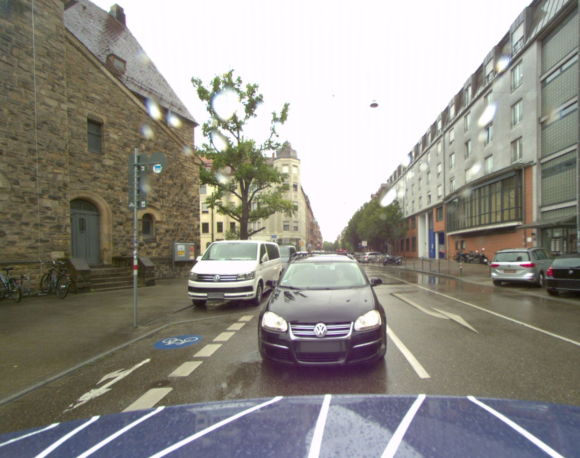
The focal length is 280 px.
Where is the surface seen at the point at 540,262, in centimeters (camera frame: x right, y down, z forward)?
(1023, 132, 989)

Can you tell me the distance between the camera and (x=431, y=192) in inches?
1430

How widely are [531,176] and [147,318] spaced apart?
2344 cm

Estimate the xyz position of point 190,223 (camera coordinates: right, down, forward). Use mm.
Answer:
(-5442, -183, 16869)

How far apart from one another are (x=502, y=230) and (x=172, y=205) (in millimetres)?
23866

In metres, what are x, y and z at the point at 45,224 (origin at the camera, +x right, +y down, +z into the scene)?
(-8.14, -0.06, 10.85)

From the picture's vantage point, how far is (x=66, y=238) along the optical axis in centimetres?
1128

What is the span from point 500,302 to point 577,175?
1091cm

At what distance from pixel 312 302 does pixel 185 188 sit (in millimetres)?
14399

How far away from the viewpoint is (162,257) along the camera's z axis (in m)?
15.3

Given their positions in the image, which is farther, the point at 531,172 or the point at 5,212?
the point at 531,172

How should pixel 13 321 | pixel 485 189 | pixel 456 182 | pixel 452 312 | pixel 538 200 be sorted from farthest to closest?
pixel 456 182 > pixel 485 189 > pixel 538 200 > pixel 13 321 > pixel 452 312

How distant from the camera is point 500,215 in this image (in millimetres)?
21070

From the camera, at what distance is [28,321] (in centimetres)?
723

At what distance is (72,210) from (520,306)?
726 inches

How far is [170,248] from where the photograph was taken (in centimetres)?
1572

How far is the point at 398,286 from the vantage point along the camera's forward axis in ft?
41.8

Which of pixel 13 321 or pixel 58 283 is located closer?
pixel 13 321

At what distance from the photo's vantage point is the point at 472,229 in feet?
76.6

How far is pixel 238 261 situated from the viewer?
31.5 ft

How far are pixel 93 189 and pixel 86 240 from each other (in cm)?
215

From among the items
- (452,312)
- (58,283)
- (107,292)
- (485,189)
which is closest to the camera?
(452,312)

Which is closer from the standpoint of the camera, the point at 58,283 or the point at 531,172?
the point at 58,283
